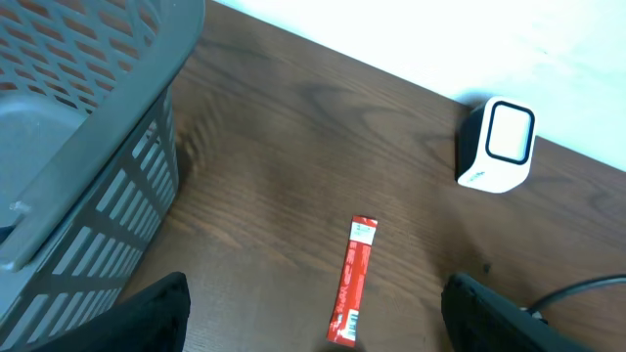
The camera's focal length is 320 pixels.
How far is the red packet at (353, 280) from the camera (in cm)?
41.0
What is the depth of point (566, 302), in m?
0.467
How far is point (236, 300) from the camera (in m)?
0.367
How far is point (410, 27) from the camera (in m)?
0.463
